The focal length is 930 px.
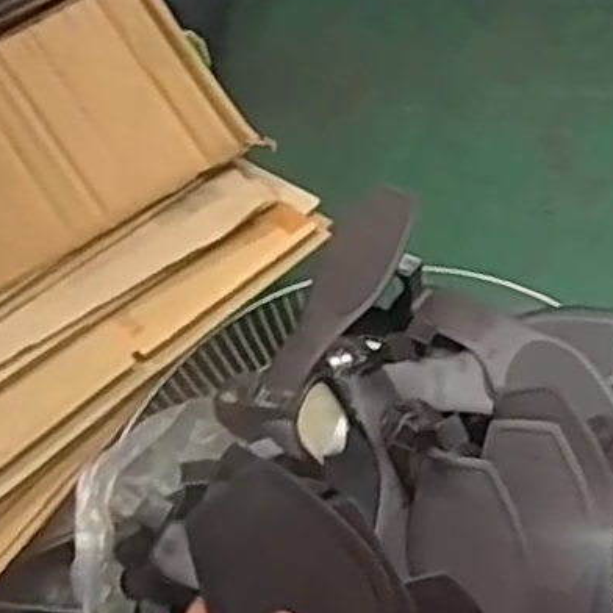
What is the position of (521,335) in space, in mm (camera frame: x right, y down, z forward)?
(160, 22, 680)

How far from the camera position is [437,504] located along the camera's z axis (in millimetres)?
599

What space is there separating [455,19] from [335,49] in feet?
0.472

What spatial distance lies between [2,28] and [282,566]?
1.886ft

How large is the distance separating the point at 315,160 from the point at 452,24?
268 mm

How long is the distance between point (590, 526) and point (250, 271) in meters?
0.326

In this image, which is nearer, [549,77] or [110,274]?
[110,274]

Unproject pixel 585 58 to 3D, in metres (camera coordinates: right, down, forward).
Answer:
(0.306, -0.271, 1.012)

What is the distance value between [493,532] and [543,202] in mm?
418

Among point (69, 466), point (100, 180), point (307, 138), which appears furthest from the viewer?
point (307, 138)

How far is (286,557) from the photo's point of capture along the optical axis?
0.403 meters

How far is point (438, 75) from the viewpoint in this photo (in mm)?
1015

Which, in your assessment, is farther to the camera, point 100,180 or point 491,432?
point 100,180

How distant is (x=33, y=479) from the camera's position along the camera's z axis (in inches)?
26.61

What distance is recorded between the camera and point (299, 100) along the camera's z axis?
0.983 metres

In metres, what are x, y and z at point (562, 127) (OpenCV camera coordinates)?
(0.267, -0.186, 0.962)

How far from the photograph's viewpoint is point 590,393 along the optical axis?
2.152ft

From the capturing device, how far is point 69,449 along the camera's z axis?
0.686m

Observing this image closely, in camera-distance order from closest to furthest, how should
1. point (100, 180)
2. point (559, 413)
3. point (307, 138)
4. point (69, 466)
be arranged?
point (559, 413) → point (69, 466) → point (100, 180) → point (307, 138)

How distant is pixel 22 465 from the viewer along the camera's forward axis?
679mm

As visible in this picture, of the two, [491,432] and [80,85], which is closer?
[491,432]

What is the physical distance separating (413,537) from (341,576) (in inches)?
7.74

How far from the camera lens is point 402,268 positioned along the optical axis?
70.3 cm
